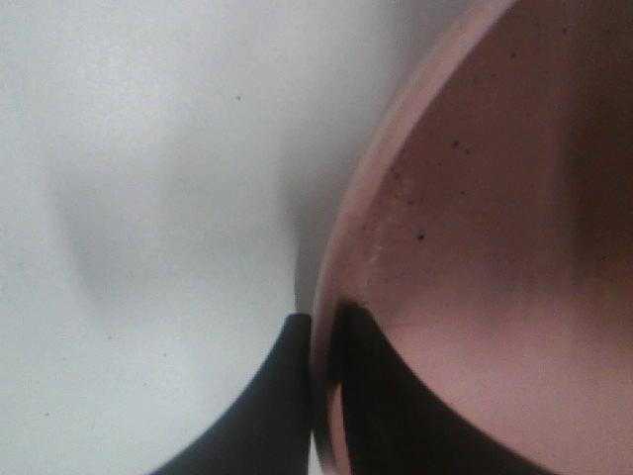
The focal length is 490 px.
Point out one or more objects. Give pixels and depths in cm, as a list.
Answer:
- pink plate (495, 248): 12.2 cm

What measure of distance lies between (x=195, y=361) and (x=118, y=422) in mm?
31

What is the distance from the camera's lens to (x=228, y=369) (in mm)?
136

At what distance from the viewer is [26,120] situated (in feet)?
0.34

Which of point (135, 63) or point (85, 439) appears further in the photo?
point (85, 439)

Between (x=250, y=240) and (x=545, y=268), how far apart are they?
7.5 centimetres

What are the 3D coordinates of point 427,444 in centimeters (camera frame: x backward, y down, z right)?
(-6.6, 3.0, 1.5)

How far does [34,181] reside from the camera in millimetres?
109

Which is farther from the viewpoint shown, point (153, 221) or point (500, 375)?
point (500, 375)

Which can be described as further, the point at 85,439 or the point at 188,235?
the point at 85,439

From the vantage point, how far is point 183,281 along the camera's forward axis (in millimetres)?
123

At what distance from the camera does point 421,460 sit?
6.2 centimetres

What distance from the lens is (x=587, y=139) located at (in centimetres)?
11.4

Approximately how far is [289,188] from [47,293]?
65 mm

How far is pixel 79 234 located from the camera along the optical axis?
0.12 meters

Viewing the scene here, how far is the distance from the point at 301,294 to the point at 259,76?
55 millimetres

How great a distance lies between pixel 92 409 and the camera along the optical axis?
0.454 feet

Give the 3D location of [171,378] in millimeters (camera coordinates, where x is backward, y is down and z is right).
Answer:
(-136, 43, -40)
